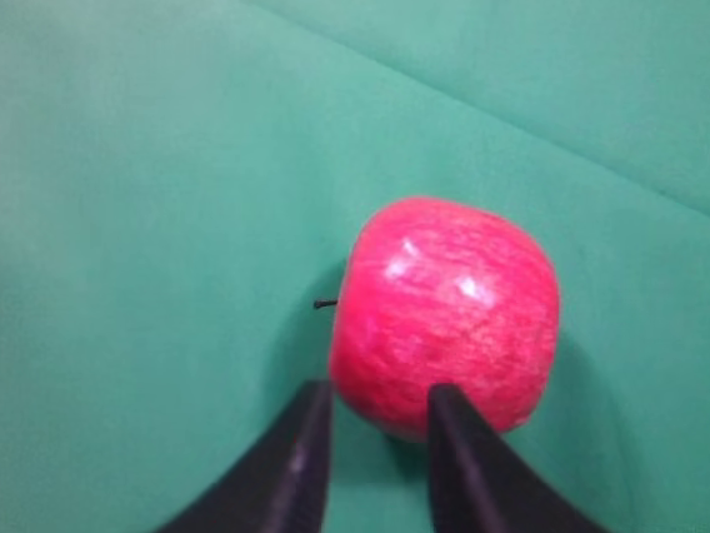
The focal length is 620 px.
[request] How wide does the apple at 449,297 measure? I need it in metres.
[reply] approx. 0.065 m
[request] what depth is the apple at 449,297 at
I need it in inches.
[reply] approx. 6.7 in
